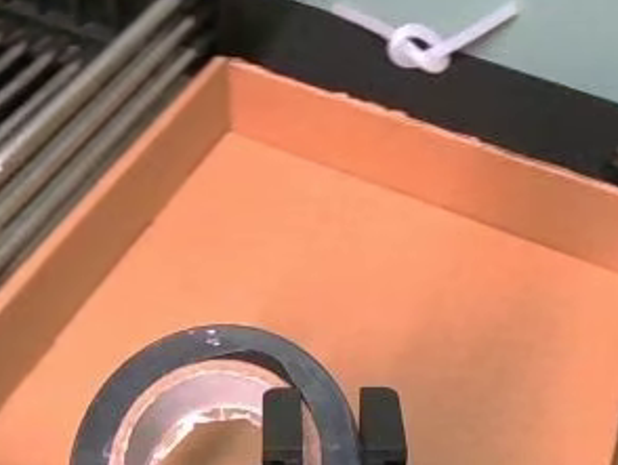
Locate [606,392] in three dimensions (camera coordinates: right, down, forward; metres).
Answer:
(0.103, 0.055, 0.292)

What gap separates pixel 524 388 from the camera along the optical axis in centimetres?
29.2

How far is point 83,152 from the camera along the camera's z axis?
29.4 cm

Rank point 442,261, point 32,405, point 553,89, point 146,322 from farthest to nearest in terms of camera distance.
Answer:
point 553,89
point 442,261
point 146,322
point 32,405

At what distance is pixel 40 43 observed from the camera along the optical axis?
0.397 meters

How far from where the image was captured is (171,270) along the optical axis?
0.320m

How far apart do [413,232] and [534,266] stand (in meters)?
0.050

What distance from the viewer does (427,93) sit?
1.310 feet

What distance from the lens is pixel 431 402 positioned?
0.942 ft

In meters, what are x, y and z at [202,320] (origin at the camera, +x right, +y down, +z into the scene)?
(-0.039, 0.032, 0.306)

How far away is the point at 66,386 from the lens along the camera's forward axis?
28.6cm

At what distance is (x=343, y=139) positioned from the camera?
347 millimetres

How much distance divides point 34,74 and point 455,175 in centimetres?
20.0

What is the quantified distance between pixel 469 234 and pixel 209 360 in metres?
0.176

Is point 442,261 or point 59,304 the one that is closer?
point 59,304

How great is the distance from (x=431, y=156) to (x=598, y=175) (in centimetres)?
8.4

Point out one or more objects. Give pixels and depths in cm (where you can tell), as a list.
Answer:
- brown box (360, 255): 32.9 cm
- silver tape (175, 436)

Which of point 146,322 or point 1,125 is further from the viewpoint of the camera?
point 1,125
